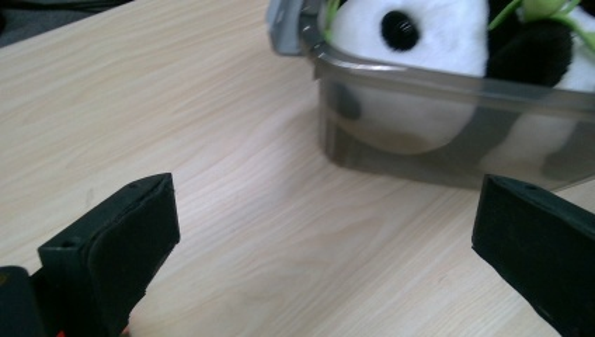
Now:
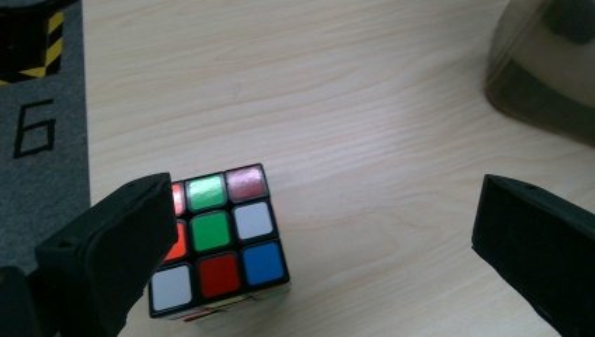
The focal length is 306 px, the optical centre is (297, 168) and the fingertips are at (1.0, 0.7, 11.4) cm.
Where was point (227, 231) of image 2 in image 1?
out of view
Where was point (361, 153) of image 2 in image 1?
[210, 236]
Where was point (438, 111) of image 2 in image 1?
[281, 174]
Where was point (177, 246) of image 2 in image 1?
out of view
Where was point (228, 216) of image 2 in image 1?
out of view
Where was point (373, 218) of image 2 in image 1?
[223, 300]
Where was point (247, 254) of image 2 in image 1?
out of view
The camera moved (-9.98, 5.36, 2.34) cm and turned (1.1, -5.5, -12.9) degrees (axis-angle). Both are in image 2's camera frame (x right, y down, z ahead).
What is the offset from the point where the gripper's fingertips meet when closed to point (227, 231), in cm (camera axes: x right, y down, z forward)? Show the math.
In image 1: out of view, so can't triangulate
Depth ≈ 13.1 cm
Right of the camera = (x - centre x) · depth / focal length = (227 - 297) · 13.1 / 306 = -3.0 cm
Down from the camera = (y - centre y) · depth / focal length = (231 - 168) · 13.1 / 306 = 2.7 cm
From the fingertips = (right, down, depth) - fingertips = (-3.0, 2.7, 13.1) - (1.0, 0.7, 11.4) = (-4.0, 2.0, 1.7) cm
Between the fingers? no
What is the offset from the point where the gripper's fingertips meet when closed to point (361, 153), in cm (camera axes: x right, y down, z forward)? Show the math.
In image 1: (210, 236)
Lens distortion: small
Corrected for the turn = (210, 236) rotated by (-1.1, 5.5, 12.9) degrees = (227, 223)
Parallax in x = 227 - 361 = -134 px
Pixels from centre = 227 - 297 = -70 px
Depth = (focal length · move right - pixels from centre · move ahead) / parallax = (306 · (-9.98) - (-70) · 2.34) / (-134) = (-3053.88 - (-163.8)) / (-134) = -2890.08 / (-134) = 21.6 cm
Right of the camera = (x - centre x) · depth / focal length = (361 - 297) · 21.6 / 306 = 4.5 cm
Down from the camera = (y - centre y) · depth / focal length = (153 - 168) · 21.6 / 306 = -1.1 cm
From the fingertips = (right, down, depth) - fingertips = (4.5, -1.1, 21.6) - (1.0, 0.7, 11.4) = (3.5, -1.8, 10.2) cm
Between the fingers? no
